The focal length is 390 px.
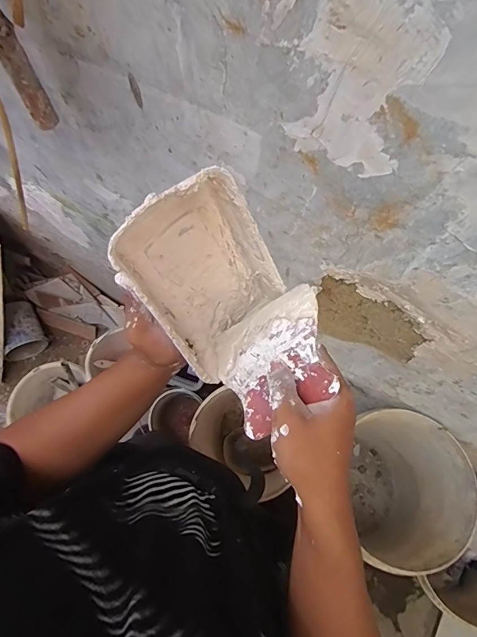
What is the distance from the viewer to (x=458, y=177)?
32.0cm

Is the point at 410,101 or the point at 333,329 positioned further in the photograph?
the point at 333,329

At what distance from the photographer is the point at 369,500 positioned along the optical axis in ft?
3.742

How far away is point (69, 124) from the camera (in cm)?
55.7

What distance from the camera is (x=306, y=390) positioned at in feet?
1.062

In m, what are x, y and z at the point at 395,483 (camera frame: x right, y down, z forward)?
(0.464, 0.488, 1.149)

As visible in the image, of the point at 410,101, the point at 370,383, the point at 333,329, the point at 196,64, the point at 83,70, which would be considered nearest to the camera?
the point at 410,101

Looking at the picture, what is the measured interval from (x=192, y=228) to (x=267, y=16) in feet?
0.532

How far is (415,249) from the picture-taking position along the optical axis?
420 millimetres

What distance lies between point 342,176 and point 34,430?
1.313 ft

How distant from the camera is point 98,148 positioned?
1.872ft

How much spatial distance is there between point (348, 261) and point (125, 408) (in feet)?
1.066

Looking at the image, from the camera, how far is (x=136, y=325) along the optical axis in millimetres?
323

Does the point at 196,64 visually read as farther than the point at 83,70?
No

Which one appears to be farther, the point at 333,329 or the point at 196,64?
the point at 333,329

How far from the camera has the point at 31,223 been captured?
1.092m

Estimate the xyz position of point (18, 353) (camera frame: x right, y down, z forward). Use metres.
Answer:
(-0.872, 0.140, 1.541)

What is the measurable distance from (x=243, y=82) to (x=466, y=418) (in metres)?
0.747

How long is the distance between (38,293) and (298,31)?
145.9cm

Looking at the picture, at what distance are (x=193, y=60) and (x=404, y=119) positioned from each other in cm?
19.3

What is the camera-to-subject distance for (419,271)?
44.7 centimetres

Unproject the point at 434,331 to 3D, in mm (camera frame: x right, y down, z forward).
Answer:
(281, 19, 554)

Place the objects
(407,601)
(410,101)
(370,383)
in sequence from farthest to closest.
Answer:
1. (407,601)
2. (370,383)
3. (410,101)
